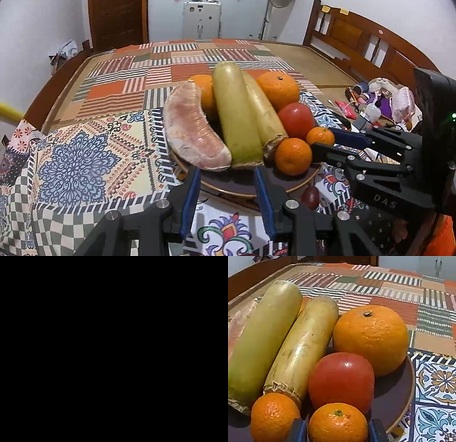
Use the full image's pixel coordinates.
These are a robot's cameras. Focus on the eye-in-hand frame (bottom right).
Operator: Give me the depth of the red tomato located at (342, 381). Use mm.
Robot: Maybe 133 millimeters.
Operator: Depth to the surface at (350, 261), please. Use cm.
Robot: 262.2 centimeters, roughly.
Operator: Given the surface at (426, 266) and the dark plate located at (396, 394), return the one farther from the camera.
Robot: That's the surface at (426, 266).
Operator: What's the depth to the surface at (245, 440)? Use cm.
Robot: Estimated at 13.1 centimeters.
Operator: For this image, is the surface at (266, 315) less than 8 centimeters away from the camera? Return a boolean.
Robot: False
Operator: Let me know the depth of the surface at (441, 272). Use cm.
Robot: It's about 146.4 centimeters away.
